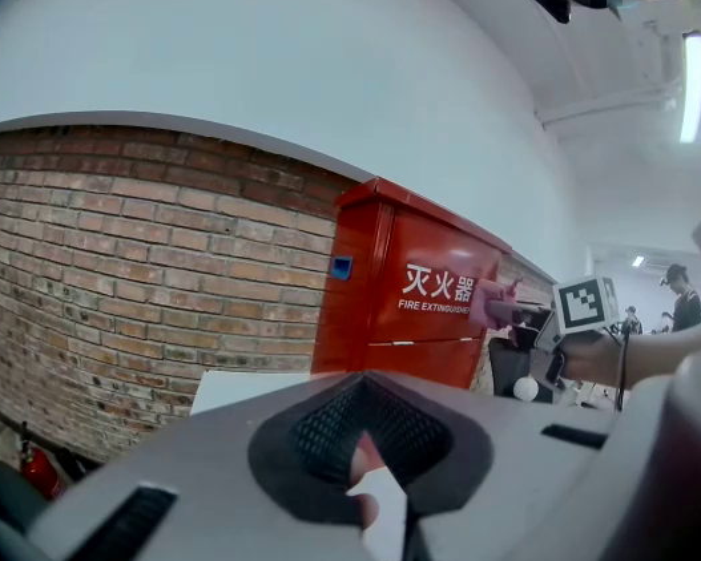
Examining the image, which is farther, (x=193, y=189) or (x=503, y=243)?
(x=193, y=189)

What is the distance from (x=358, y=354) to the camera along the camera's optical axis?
26.9 cm

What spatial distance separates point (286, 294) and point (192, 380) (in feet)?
1.439

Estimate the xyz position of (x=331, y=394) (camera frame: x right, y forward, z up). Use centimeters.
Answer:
(-0.9, 8.6, -5.3)

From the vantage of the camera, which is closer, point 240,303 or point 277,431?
point 277,431

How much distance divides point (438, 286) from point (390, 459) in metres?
0.267

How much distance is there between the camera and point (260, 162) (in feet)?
1.729

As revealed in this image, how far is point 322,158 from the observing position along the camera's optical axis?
0.499m

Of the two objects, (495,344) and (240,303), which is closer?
(240,303)

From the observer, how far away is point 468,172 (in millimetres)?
705

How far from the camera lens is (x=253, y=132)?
1.293ft

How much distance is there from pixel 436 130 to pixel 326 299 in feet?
2.409

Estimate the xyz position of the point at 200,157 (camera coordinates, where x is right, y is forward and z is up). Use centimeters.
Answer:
(-44.2, 45.3, 35.2)

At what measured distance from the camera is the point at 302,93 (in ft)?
1.341

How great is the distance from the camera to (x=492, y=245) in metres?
0.343

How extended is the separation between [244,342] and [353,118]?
0.752 m

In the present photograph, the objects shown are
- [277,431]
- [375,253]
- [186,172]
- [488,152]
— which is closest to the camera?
[277,431]

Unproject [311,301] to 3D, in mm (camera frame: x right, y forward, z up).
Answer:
(-129, 666, -69)

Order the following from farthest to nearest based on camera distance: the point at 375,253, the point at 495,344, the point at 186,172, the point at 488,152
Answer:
the point at 495,344
the point at 488,152
the point at 186,172
the point at 375,253

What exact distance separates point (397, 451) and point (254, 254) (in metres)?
0.602

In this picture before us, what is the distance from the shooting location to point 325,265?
66.6 cm

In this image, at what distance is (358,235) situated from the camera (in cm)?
29.6

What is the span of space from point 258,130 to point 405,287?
0.490 m
